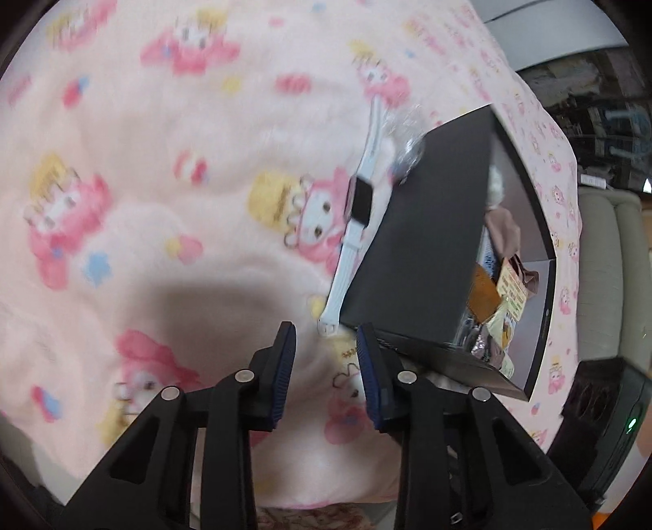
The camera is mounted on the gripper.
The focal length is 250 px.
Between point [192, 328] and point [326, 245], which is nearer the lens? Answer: Point [192, 328]
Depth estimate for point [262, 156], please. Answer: 17.6 cm
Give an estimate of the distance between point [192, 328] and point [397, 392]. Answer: 13.9 cm
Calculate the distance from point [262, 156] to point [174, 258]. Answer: 10.0 cm
